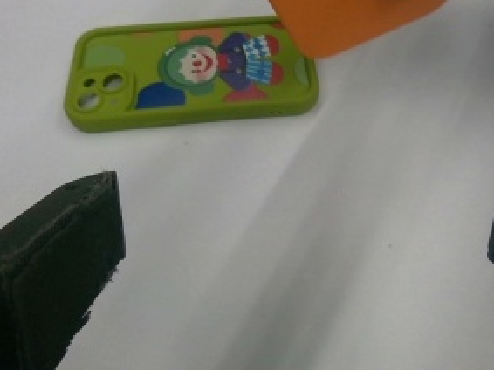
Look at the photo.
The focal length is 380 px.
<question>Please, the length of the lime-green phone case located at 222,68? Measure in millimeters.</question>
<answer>150mm.</answer>
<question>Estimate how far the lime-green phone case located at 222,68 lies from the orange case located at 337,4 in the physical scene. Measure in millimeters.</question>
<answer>96mm.</answer>
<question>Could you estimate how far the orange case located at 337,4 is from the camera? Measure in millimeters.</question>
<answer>160mm.</answer>
